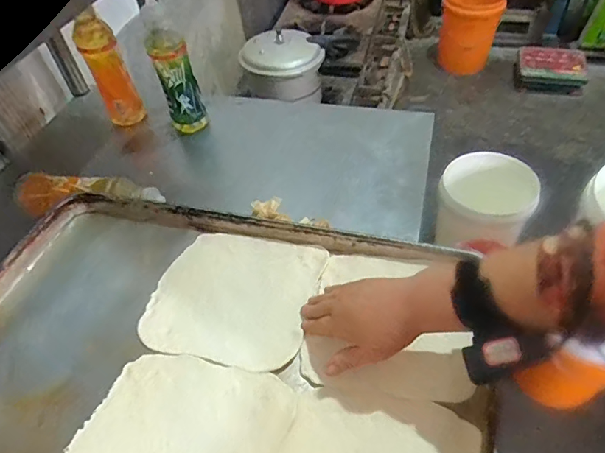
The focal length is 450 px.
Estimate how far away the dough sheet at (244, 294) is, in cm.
54.7
